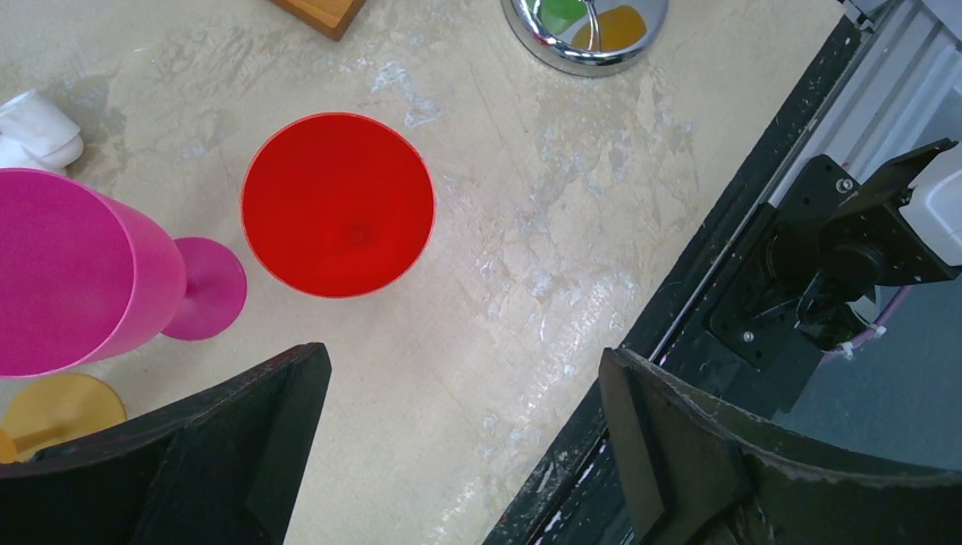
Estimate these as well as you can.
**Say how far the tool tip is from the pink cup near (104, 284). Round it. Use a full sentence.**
The gap from the gripper tips to the pink cup near (104, 284) is around 25 centimeters.

